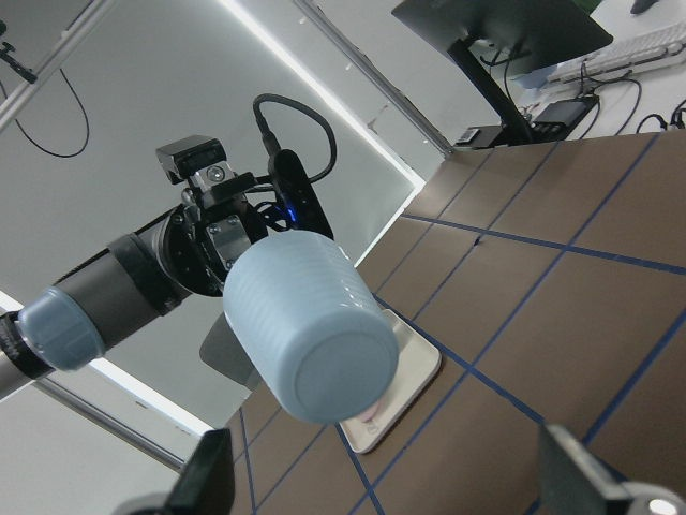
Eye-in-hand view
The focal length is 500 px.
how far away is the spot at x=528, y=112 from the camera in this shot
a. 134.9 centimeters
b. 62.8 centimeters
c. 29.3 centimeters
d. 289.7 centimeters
a
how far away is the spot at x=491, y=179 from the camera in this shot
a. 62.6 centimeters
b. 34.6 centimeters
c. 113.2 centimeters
c
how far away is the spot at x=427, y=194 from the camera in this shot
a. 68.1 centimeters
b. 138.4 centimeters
b
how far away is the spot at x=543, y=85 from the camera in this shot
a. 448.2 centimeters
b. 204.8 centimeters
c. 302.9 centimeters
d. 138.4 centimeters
d
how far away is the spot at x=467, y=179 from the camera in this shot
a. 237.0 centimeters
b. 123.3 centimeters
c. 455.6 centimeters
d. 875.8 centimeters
b
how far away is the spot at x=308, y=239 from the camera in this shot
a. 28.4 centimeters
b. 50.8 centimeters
a
